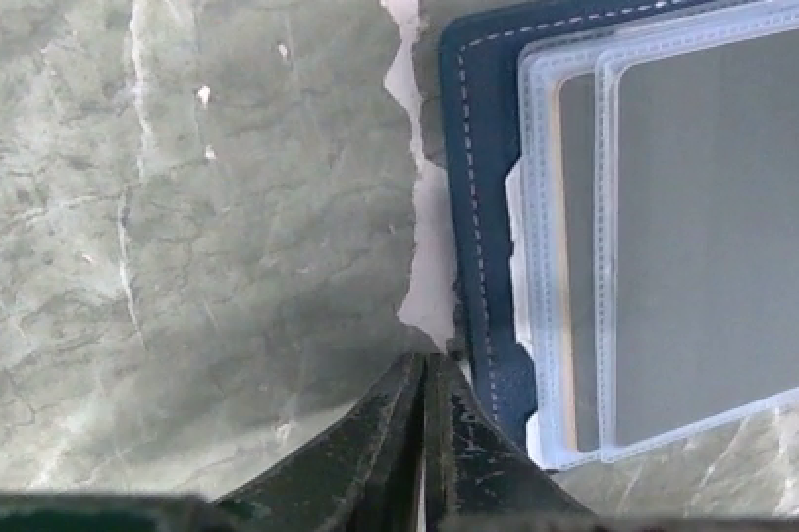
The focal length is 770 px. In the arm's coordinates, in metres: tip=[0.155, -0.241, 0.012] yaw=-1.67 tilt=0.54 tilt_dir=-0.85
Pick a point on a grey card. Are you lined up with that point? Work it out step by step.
Grey card: at (743, 136)
Going straight down, the gripper lands at: (451, 361)
Gap right in the picture ~ 0.051 m
Gap up in the picture ~ 0.044 m
Picture right, in the arm's axes = (cos(yaw), sin(yaw)) = (cos(-1.67), sin(-1.67)) = (-0.099, -0.995)
Picture up, in the arm's axes = (-sin(yaw), cos(yaw)) = (0.995, -0.099)
Move = gap right * picture right + gap up * picture up = 0.051 * (-0.099, -0.995) + 0.044 * (0.995, -0.099) = (0.039, -0.055) m
Goal = tip + move = (0.155, -0.241) + (0.039, -0.055) = (0.194, -0.296) m
Length of the move = sqrt(0.039**2 + (-0.055)**2) = 0.067 m
Lined up (within 0.02 m)? 0.067 >= 0.02, so no
